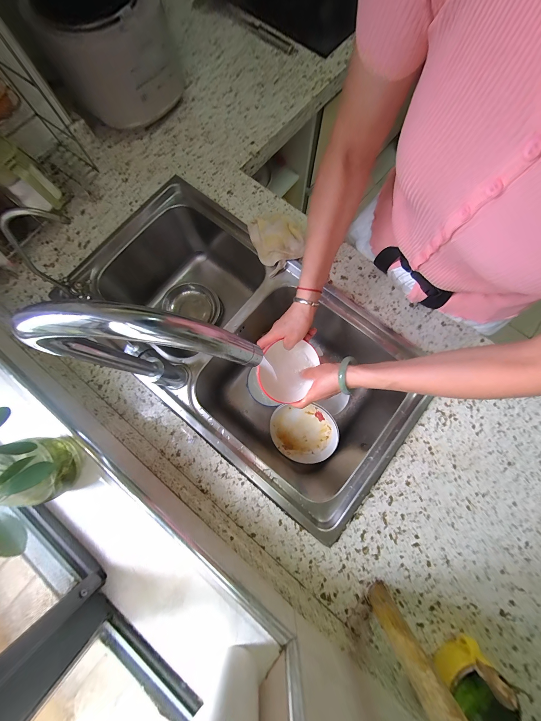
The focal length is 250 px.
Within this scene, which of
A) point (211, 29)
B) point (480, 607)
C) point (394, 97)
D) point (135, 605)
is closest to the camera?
point (394, 97)

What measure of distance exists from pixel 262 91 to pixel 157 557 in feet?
3.37

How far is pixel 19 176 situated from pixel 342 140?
56.1cm

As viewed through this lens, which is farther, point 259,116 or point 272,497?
point 259,116

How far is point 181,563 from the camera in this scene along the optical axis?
0.34m

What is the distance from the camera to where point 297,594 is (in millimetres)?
389

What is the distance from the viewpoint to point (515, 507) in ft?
1.45

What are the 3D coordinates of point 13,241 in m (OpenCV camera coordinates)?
(-0.372, -0.172, 0.358)

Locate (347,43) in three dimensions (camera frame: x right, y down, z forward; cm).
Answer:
(20.8, -86.0, 66.9)

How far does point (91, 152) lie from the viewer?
1.972 feet

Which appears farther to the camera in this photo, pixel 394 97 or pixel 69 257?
pixel 69 257

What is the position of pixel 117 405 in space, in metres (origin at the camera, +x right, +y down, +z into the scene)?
(-0.298, 0.087, 0.482)

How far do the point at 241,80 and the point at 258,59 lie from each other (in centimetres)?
8.1

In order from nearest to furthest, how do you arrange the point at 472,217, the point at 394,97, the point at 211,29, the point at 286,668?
the point at 472,217 → the point at 394,97 → the point at 286,668 → the point at 211,29

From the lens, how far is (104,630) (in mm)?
303

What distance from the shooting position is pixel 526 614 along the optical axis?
40.7 centimetres

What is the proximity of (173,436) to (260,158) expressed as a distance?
69.6cm

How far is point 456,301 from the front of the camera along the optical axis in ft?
1.36

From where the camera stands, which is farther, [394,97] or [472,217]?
[394,97]

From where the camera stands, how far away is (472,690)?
346 mm

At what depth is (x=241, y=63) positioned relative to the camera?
0.67 metres

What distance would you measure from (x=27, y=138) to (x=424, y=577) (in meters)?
1.15

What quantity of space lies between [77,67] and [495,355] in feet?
3.03
